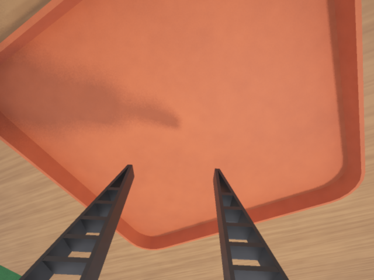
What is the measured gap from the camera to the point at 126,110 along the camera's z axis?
0.595 feet

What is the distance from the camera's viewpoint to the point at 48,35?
0.148 meters

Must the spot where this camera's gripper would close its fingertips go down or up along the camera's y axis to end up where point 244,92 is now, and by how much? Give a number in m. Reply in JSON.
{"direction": "up", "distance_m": 0.069}

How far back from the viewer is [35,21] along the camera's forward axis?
126 mm

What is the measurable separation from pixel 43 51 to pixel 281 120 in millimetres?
222

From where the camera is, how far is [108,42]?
0.150 meters

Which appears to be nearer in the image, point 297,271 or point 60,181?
point 60,181

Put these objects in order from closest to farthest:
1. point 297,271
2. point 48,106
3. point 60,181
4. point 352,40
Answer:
1. point 352,40
2. point 48,106
3. point 60,181
4. point 297,271

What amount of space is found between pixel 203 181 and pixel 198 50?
14.9 cm

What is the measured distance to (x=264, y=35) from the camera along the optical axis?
0.146 meters

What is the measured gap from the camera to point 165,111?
0.182 m

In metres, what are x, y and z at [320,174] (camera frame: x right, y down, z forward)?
(0.160, 0.042, 0.223)

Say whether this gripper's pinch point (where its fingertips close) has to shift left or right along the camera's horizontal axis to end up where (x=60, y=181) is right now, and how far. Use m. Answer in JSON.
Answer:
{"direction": "left", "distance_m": 0.134}

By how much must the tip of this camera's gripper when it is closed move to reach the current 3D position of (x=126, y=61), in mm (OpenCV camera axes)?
(-40, -92, 15)

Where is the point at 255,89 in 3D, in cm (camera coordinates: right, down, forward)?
(6.2, -4.6, 16.8)

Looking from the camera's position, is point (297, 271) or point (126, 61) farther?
point (297, 271)

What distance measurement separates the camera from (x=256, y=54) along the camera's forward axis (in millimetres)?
153

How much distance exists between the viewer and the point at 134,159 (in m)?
0.214

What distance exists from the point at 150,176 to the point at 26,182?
16.4 cm

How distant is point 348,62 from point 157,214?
267 mm

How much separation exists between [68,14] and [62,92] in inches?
2.57

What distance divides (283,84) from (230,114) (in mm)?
52

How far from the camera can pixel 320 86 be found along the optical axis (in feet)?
0.547

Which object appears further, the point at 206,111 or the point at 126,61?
the point at 206,111

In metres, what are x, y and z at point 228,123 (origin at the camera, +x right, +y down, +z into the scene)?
(0.042, -0.017, 0.187)

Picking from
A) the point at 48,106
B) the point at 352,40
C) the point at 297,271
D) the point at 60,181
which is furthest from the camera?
the point at 297,271

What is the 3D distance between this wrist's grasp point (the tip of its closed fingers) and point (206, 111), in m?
0.072
